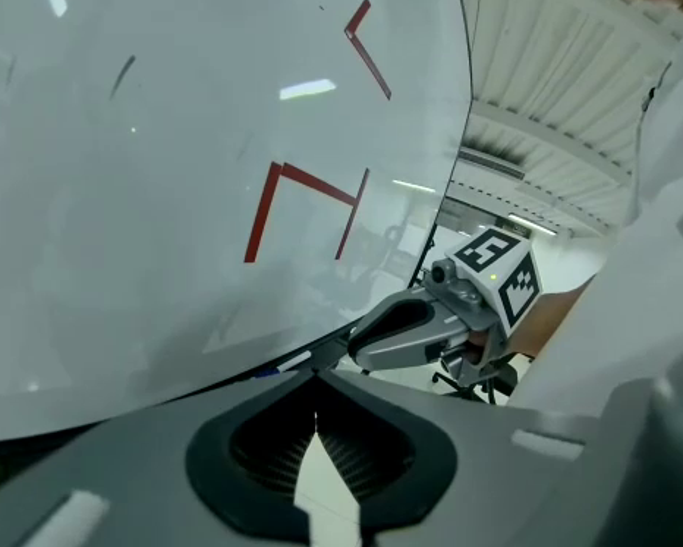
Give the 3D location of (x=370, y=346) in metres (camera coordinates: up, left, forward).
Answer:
(-0.067, -0.027, 0.197)

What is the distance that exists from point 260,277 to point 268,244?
0.032 metres

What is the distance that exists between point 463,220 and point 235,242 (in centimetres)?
498.6

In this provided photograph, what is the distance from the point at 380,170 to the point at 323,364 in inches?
11.44

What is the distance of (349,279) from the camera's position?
35.1cm

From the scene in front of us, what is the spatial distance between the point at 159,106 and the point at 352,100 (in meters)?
0.176

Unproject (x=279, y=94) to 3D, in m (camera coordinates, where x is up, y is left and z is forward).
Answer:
(0.124, 0.040, 0.123)

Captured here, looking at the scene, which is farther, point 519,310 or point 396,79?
point 396,79

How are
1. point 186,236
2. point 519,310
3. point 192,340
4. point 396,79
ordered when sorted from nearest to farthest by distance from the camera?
1. point 186,236
2. point 192,340
3. point 519,310
4. point 396,79

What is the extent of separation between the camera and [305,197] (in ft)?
0.628

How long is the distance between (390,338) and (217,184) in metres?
0.185

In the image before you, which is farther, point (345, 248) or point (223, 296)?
point (345, 248)

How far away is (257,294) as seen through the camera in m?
0.191

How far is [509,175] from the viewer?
8.319 ft

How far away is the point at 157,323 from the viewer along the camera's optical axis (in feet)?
0.386

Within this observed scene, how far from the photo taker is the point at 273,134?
0.135m

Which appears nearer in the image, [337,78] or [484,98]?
[337,78]

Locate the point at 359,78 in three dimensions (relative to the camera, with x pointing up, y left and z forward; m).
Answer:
(0.194, -0.023, 0.177)

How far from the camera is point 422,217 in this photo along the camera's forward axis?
2.028 feet

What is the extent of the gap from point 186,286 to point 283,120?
137mm

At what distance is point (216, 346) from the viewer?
17.3 cm

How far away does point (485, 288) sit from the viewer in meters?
0.169

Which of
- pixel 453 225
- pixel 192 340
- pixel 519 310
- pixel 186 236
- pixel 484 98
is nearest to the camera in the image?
pixel 186 236
